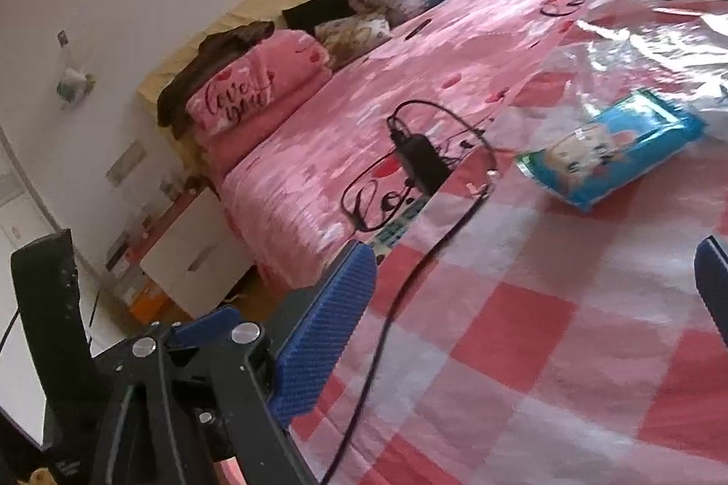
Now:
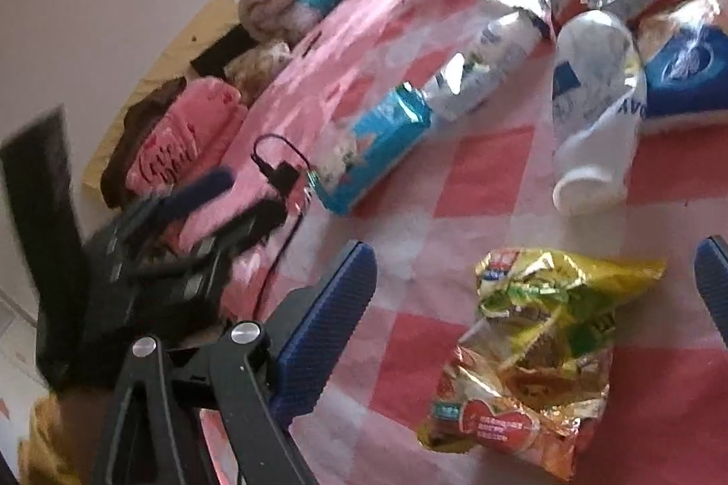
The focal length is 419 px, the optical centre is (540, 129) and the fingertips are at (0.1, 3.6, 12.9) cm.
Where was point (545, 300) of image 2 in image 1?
out of view
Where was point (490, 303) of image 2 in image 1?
out of view
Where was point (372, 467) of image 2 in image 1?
out of view
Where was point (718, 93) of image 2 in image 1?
out of view
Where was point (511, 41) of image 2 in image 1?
out of view
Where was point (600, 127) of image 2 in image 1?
out of view
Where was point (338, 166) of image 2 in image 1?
[586, 155]
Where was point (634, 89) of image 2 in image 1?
out of view
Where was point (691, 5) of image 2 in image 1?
out of view
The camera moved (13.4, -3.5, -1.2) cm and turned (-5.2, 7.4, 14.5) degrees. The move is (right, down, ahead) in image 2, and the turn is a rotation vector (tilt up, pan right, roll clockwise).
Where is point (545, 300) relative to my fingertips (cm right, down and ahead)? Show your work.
Match in image 1: out of view, so can't triangulate
Depth by eye ≈ 12.3 cm
Right of the camera ≈ 0.2 cm
Down from the camera ≈ 5.3 cm
From the fingertips = (right, down, depth) - fingertips = (0.2, 5.3, 12.3) - (0.1, 3.6, 12.9) = (0.1, 1.7, -0.6) cm
Between the fingers? maybe
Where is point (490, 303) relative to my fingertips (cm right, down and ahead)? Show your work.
Match in image 1: out of view, so can't triangulate
Depth by eye ≈ 13.3 cm
Right of the camera ≈ -1.7 cm
Down from the camera ≈ 5.9 cm
From the fingertips = (right, down, depth) - fingertips = (-1.7, 5.9, 13.3) - (0.1, 3.6, 12.9) = (-1.8, 2.3, 0.4) cm
Between the fingers? no
